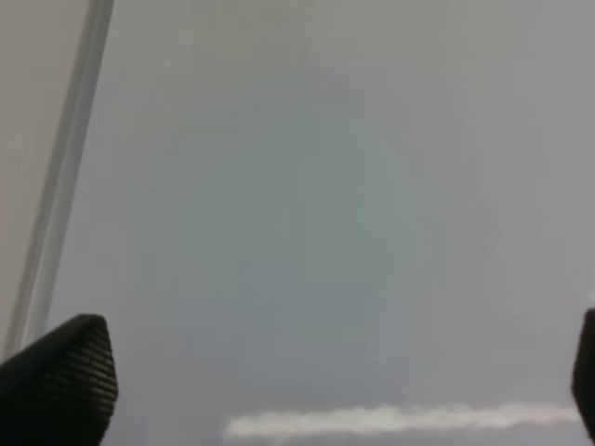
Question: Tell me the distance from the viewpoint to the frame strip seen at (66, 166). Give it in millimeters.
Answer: 430

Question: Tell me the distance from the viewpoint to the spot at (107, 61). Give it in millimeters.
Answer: 468

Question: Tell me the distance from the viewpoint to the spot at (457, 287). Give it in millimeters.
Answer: 386

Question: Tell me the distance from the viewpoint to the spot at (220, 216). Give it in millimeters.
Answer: 411

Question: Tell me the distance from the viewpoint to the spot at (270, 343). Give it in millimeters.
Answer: 375

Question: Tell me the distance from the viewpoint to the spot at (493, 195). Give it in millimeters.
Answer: 411

